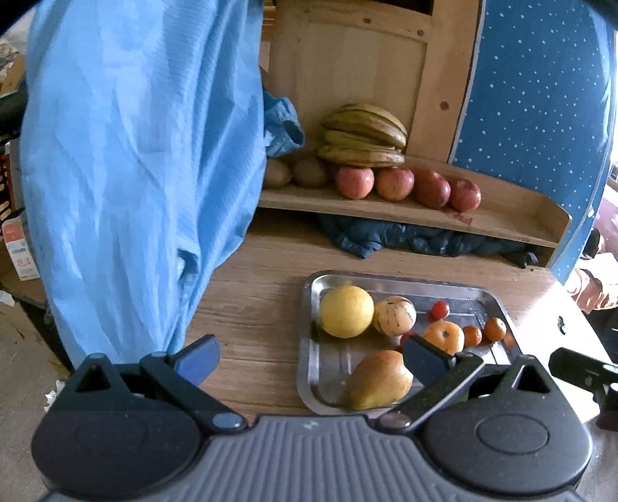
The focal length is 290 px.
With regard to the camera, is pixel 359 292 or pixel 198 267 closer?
pixel 198 267

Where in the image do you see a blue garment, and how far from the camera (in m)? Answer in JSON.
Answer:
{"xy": [128, 166], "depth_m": 0.180}

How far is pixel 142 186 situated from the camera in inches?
7.53

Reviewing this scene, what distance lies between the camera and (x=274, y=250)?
1.407ft

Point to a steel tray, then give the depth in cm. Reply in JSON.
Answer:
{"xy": [309, 371], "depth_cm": 26.0}

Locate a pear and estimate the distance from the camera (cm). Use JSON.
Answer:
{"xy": [379, 380], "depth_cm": 22.4}

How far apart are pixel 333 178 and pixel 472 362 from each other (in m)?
0.411

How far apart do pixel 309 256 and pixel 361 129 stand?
21.5cm

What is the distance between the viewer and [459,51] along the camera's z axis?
13.62 inches

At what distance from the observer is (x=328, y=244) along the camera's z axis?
459 mm

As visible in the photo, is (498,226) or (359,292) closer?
(359,292)

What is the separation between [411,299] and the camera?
0.376 meters

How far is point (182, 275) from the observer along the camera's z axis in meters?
0.267

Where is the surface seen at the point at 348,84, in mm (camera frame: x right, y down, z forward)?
(61, -310, 411)

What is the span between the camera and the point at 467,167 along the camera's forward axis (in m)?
0.487

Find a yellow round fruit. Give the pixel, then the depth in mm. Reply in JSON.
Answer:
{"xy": [347, 312], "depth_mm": 288}

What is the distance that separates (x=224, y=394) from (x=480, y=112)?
0.599 m

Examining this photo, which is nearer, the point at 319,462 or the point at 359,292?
the point at 319,462

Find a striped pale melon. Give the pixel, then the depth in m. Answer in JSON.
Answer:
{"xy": [395, 316], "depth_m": 0.295}

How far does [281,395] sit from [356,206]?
0.301 m

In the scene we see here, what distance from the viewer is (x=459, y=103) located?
1.350 feet

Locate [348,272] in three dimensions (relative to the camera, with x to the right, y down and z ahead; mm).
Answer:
(49, 7, 385)
